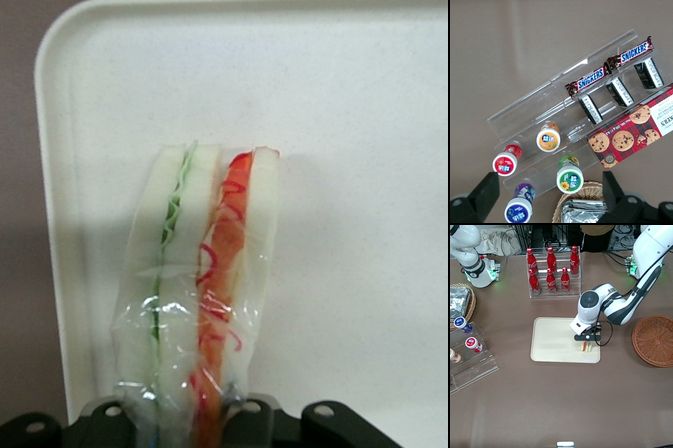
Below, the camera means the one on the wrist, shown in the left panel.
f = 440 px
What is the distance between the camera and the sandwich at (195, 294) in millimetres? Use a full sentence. Seen from the camera, the sandwich at (195, 294) lies at a depth of 127 millimeters.
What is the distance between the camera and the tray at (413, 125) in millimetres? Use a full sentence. Seen from the camera, the tray at (413, 125) lies at a depth of 195 millimeters.
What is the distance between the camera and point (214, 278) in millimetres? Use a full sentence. Seen from the camera, point (214, 278) lies at a depth of 130 millimeters.
